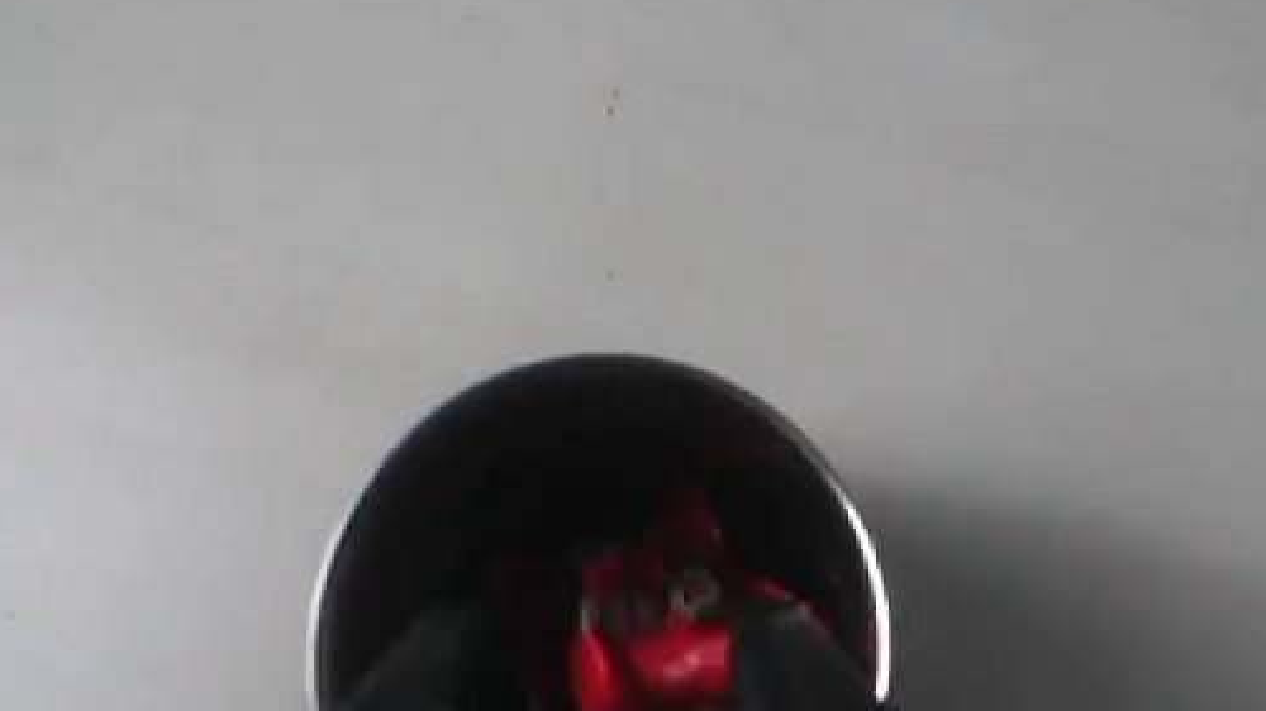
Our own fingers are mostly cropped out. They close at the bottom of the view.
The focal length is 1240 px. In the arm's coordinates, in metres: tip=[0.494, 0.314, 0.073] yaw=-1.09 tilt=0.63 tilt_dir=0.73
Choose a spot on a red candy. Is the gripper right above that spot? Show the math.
Red candy: pixel (662, 664)
Going straight down, the gripper lands at: (664, 683)
Gap right in the image ≈ 0.000 m
Gap up in the image ≈ 0.002 m
Image right, in the arm's axes = (cos(yaw), sin(yaw)) = (cos(-1.09), sin(-1.09)) = (0.462, -0.887)
Image up, in the arm's axes = (-sin(yaw), cos(yaw)) = (0.887, 0.462)
Move = gap right · image right + gap up · image up = 0.000 · (0.462, -0.887) + 0.002 · (0.887, 0.462) = (0.002, 0.001) m
New position = tip + move = (0.494, 0.314) + (0.002, 0.001) = (0.496, 0.315) m
Length of the move = √(0.002² + 0.001²) = 0.002 m
Lined up (within 0.02 m)? 0.002 < 0.02, so yes
